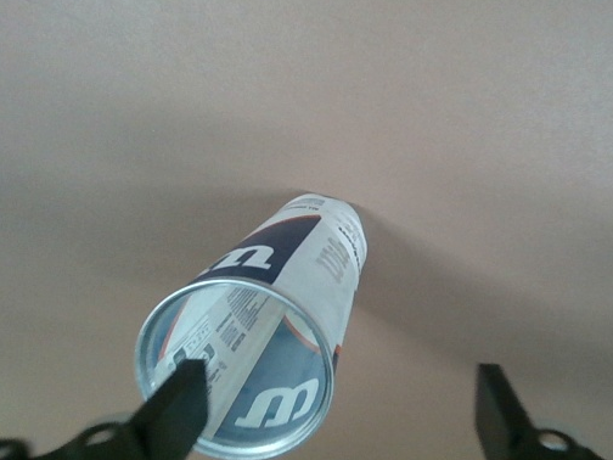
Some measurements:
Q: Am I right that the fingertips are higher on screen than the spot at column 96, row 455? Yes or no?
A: yes
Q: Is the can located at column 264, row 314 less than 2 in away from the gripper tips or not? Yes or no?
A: no
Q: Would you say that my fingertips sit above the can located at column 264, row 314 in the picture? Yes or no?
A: no
